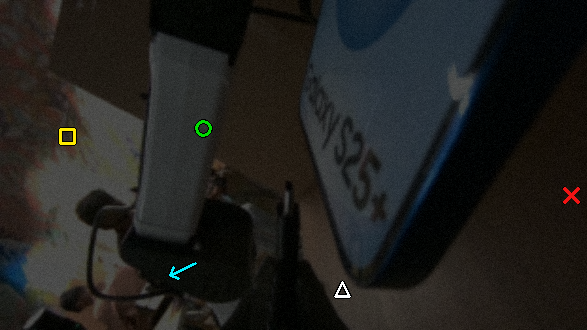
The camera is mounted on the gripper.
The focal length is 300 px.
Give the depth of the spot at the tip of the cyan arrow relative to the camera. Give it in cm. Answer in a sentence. The depth of the spot at the tip of the cyan arrow is 28.1 centimetres.
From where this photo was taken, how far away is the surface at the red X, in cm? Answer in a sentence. The z-distance from the camera to the surface at the red X is 33.2 centimetres.
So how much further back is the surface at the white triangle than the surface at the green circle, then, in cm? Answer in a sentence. The offset in depth of the surface at the white triangle relative to the surface at the green circle is 35.7 centimetres.
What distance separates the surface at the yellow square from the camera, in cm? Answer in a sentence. The scene depth at the surface at the yellow square is 236.8 centimetres.
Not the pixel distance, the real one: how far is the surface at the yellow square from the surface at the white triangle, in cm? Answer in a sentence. The distance from the surface at the yellow square to the surface at the white triangle is 264.5 centimetres.
